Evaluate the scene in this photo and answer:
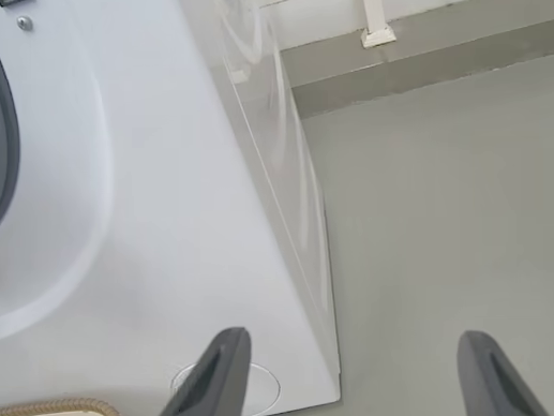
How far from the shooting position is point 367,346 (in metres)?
0.60

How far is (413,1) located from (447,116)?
359 mm

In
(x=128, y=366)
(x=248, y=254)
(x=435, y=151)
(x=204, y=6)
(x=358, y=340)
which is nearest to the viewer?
(x=204, y=6)

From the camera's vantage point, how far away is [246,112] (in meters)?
0.41

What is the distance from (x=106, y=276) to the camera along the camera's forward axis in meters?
0.43

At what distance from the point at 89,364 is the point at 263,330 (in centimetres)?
16.3

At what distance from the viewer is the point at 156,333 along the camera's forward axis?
1.541 feet

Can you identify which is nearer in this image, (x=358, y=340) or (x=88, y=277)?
(x=88, y=277)

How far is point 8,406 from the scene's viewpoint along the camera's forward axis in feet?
1.72

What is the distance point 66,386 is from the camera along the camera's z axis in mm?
512

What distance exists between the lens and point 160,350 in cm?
48.2

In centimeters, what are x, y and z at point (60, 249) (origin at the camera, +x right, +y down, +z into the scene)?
(-16.7, 3.3, 43.5)

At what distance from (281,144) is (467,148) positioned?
467 mm

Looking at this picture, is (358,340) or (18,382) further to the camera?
(358,340)

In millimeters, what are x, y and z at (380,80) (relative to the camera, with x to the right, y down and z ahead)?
(212, -257, 1093)

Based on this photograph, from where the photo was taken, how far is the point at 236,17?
0.45 meters

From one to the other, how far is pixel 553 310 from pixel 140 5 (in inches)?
19.68

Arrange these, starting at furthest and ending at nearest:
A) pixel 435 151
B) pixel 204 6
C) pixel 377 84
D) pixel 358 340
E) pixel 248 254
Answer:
pixel 377 84
pixel 435 151
pixel 358 340
pixel 248 254
pixel 204 6

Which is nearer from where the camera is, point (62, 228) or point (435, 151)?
point (62, 228)

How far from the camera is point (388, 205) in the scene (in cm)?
81.0

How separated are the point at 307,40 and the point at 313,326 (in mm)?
880

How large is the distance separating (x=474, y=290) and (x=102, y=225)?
429 millimetres

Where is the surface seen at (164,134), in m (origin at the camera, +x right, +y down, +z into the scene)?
(-0.071, -0.047, 0.358)
